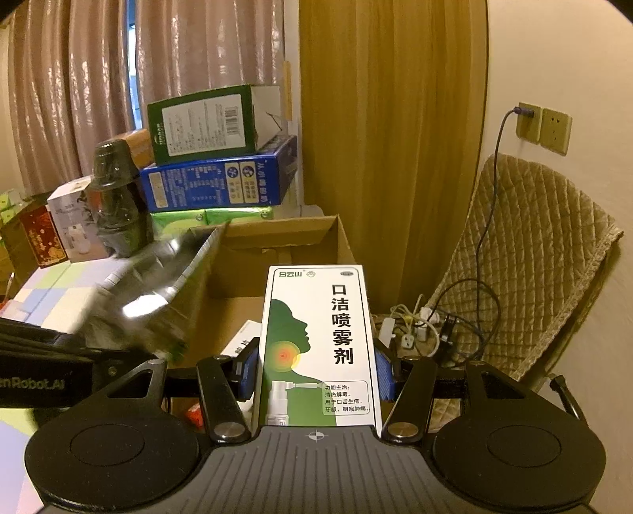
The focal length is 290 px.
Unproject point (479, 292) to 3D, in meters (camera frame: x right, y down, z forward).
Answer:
(0.413, 0.047, 0.650)

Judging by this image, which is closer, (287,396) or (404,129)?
(287,396)

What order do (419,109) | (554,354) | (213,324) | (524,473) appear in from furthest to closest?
(419,109) → (554,354) → (213,324) → (524,473)

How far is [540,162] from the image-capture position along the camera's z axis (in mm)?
472

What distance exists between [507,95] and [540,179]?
259mm

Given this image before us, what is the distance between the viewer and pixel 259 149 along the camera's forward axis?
1.570 ft

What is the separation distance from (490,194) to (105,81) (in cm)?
167.5

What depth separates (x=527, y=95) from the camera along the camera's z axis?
448 mm

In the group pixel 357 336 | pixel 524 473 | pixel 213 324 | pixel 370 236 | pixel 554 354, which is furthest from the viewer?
pixel 370 236

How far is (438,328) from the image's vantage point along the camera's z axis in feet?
2.429

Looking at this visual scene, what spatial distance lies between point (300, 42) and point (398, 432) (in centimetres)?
70.4

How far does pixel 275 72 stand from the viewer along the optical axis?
1.110m

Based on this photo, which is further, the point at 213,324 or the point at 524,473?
the point at 213,324

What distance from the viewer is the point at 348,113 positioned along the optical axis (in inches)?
23.94

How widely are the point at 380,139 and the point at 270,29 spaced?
91.9 cm

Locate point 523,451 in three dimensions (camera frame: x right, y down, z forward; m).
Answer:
(0.043, 0.037, 0.041)

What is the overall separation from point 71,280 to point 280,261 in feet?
1.637

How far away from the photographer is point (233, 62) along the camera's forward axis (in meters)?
1.063

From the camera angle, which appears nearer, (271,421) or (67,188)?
(271,421)

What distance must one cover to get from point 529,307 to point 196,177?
689 millimetres

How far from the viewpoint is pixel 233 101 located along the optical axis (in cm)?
40.3

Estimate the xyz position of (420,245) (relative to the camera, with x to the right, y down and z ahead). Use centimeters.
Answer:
(32.0, -8.3, 83.8)

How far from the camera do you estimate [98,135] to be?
110.1 centimetres
